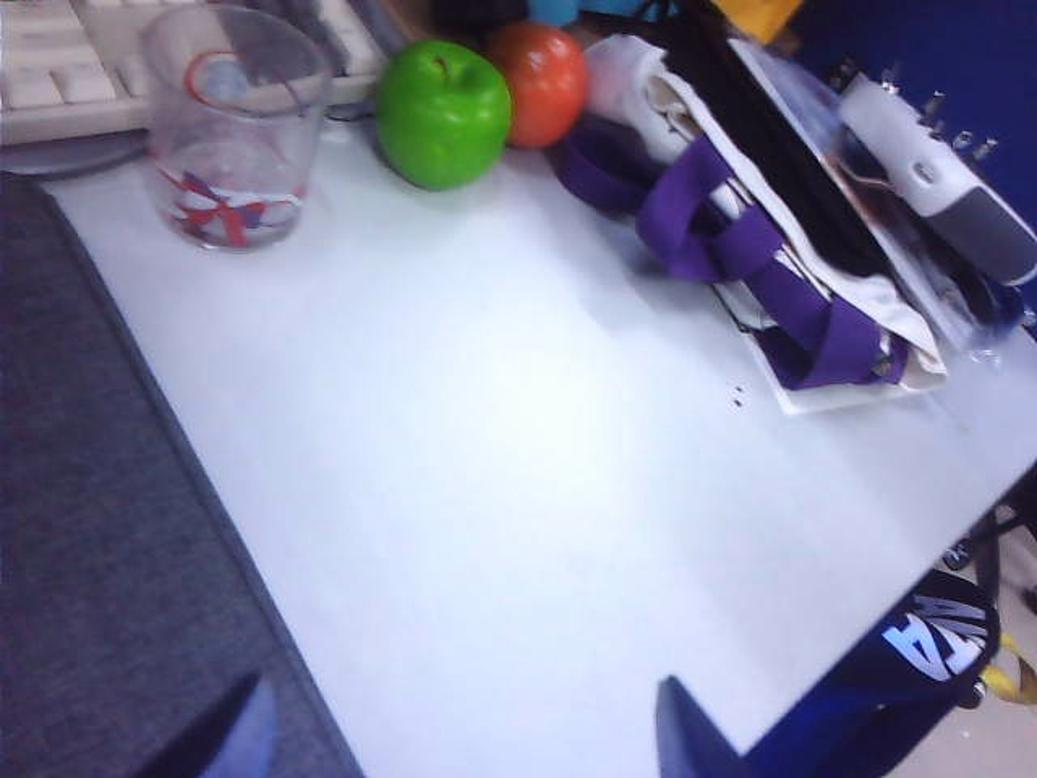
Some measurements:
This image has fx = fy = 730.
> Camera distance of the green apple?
The camera is 41.1 cm from the green apple.
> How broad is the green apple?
That'd be about 7.8 cm.
